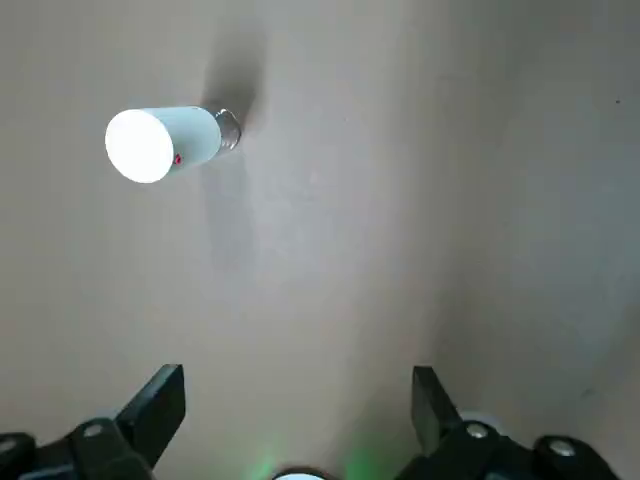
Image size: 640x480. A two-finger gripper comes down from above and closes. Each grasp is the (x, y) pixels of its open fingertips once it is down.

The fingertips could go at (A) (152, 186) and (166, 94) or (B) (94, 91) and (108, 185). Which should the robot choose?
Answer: A

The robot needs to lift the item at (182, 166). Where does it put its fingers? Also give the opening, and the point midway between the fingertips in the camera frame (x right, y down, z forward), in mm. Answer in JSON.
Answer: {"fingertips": [[142, 95], [172, 187]], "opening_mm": 80, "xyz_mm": [-145, -90, 341]}

